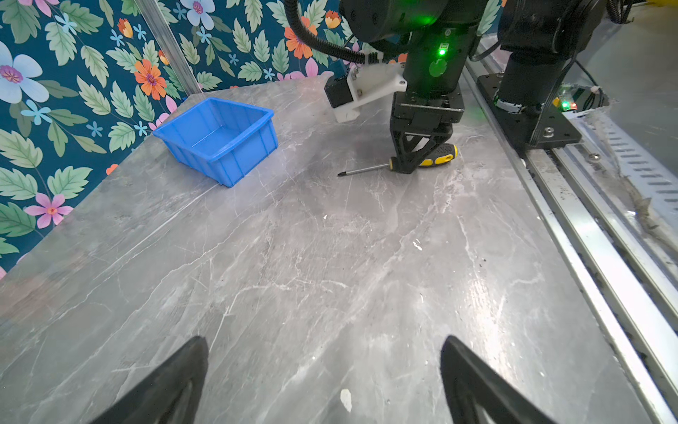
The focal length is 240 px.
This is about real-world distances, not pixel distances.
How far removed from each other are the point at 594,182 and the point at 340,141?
32.7 centimetres

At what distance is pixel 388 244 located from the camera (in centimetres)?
26.5

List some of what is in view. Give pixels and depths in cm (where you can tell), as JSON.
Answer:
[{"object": "screwdriver", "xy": [435, 158]}, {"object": "bin", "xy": [235, 161], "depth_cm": 37.5}]

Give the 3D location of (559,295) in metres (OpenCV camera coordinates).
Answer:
(0.196, 0.066, 0.201)

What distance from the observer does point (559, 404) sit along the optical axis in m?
0.159

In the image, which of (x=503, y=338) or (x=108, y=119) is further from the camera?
(x=108, y=119)

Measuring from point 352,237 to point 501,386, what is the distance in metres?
0.215

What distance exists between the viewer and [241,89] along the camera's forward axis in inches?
27.06

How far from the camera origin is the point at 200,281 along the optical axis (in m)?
0.283

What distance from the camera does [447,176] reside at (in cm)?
31.5

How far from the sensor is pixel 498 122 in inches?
14.20

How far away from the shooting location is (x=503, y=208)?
0.875 feet

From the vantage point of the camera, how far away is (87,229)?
1.309ft

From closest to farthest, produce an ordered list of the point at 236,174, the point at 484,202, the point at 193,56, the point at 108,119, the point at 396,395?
the point at 396,395 → the point at 484,202 → the point at 236,174 → the point at 108,119 → the point at 193,56

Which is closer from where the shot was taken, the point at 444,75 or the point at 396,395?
the point at 396,395

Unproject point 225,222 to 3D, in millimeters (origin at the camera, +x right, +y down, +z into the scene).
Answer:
(-148, 13, 341)

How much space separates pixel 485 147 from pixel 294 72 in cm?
54.6

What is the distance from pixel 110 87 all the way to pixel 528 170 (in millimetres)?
801
